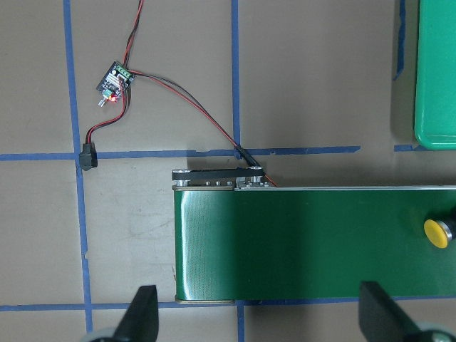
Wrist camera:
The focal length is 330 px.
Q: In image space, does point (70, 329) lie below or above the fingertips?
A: below
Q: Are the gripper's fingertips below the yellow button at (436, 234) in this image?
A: yes
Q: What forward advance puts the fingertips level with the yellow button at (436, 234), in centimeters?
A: 26.4
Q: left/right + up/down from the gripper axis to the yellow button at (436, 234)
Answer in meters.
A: right 0.253, then down 0.053
